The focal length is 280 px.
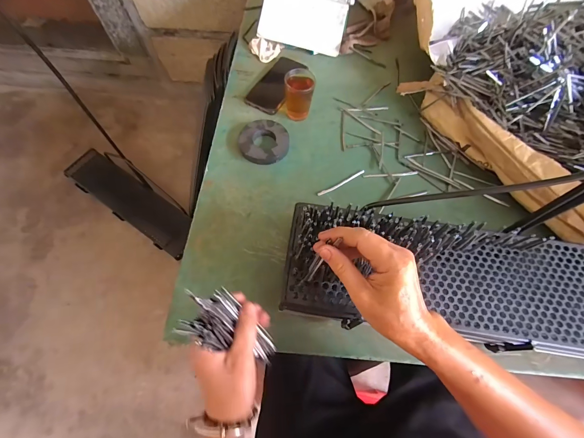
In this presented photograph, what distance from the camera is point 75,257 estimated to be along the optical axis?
3.515ft

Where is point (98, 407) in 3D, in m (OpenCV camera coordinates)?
(-0.632, 0.616, 0.917)

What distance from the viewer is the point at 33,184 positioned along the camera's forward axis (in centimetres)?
115.4

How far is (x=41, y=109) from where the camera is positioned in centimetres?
132.0

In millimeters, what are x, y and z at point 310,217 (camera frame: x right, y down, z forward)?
(23, -1, 356)

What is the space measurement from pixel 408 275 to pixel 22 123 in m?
1.747

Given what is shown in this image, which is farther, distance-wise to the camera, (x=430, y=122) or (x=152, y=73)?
(x=152, y=73)

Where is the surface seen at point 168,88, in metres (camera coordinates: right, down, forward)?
(-0.613, -0.646, 1.389)

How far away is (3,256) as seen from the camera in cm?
107.2

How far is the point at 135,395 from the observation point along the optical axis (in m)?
0.892

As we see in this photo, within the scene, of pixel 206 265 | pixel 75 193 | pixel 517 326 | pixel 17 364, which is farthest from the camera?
pixel 75 193

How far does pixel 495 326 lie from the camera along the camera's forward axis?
34.5cm

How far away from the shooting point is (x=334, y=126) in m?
0.584

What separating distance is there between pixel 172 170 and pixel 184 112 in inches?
17.75

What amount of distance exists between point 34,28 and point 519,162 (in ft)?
6.416

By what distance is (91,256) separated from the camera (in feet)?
3.505

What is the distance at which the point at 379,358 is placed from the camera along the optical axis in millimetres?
393

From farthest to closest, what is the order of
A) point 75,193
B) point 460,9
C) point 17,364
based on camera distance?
point 75,193 > point 17,364 > point 460,9

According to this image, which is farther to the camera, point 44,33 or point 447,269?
point 44,33

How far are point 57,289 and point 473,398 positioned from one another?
1296mm

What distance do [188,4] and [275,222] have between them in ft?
3.290

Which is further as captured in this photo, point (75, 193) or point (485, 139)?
point (75, 193)

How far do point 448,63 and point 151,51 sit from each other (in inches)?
46.79
